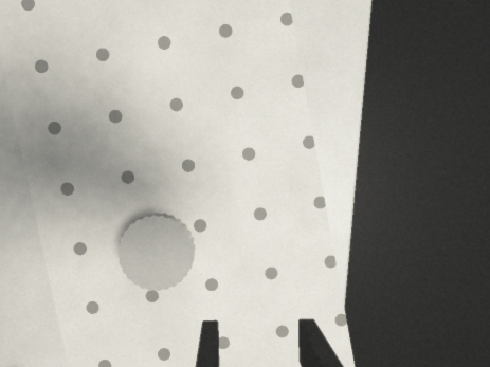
Give me the in-plane correction for aiming the gripper at the spot at (305, 234). Give it in centimeters.
5.5 centimeters to the right and 0.6 centimeters up should do it.
Give me the in-plane correction for aiming the gripper at the spot at (85, 114). Give it in centimeters.
12.4 centimeters to the left and 10.4 centimeters up should do it.
Sideways move to line up with the cap located at (157, 252), please. Give it in centimeters.
Around 6.4 centimeters to the left.
How far is the spot at (142, 282) from the end effector fingertips, in centimeters?
About 18.1 centimeters.
From the tips of the fingers, how far forward along the approach axis is the spot at (305, 234), in centimeters?
Looks like 17.8 centimeters.
How much does the wrist need to advance for the fingertips to be even with the cap located at (157, 252), in centimeters?
Around 16.1 centimeters to go.
